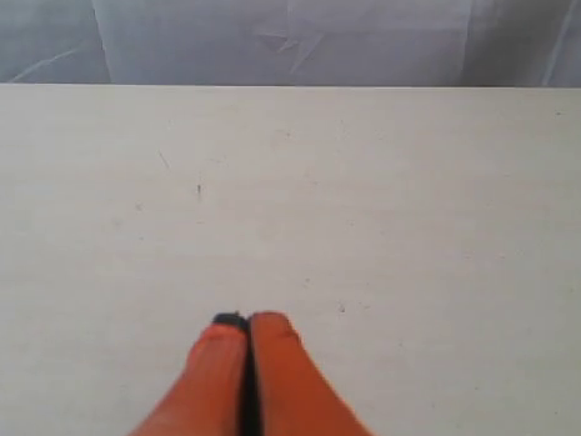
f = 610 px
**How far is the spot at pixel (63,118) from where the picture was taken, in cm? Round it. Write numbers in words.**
Sixty-four centimetres

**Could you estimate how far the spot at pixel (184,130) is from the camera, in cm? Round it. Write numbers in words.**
Sixty-three centimetres

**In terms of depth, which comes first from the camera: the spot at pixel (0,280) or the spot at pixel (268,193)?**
The spot at pixel (0,280)

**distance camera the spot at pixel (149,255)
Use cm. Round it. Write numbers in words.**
Fifty centimetres

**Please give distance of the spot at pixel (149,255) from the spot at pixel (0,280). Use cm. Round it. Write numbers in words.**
Twelve centimetres

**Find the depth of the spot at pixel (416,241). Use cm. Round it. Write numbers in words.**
Fifty-three centimetres

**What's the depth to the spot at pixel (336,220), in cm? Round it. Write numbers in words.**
Fifty-four centimetres

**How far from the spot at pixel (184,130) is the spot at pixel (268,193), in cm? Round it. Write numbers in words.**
Thirteen centimetres

